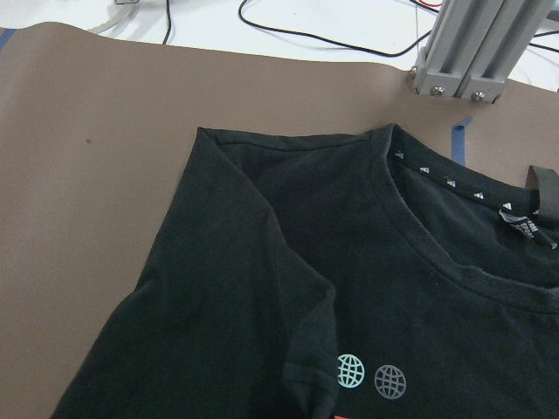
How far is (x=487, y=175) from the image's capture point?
301 mm

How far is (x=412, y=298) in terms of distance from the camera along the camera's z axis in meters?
0.248

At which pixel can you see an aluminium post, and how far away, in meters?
[463,52], 0.294 meters

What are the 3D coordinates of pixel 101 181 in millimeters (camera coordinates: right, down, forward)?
(-128, -22, 292)

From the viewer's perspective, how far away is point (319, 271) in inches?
10.00

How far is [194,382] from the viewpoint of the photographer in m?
0.222

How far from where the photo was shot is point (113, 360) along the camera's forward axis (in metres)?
0.226

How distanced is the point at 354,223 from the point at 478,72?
6.12 inches

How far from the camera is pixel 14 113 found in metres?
0.322

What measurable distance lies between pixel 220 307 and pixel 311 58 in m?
0.383

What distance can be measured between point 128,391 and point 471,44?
1.027 feet

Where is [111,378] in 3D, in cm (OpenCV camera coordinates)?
(-9.2, 9.1, 22.1)

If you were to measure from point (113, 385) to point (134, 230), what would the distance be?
0.098 metres

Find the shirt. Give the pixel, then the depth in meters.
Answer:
(262,288), 0.248 meters

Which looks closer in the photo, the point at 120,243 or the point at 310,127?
the point at 120,243

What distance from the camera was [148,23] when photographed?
0.543 metres

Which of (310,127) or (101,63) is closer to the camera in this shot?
(310,127)

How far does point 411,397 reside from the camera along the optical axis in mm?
221
